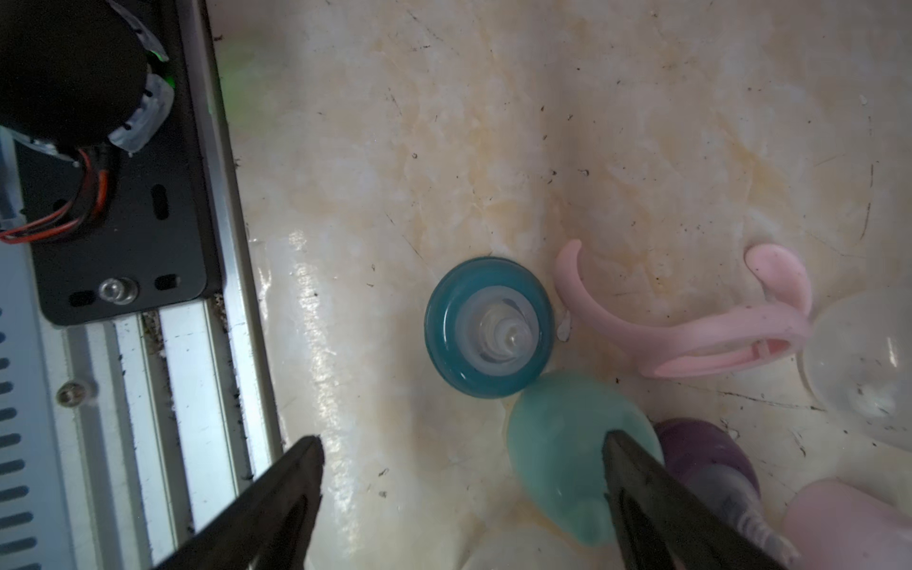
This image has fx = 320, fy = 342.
In the pointing direction, the distance still to close between the jaws and the teal teat collar at column 488, row 325 is 0.06m.
The lateral offset of the mint cap at column 567, row 444 from the gripper fingertips is 0.04m right.
In this image, the teal teat collar at column 488, row 325 sits on the gripper's right.
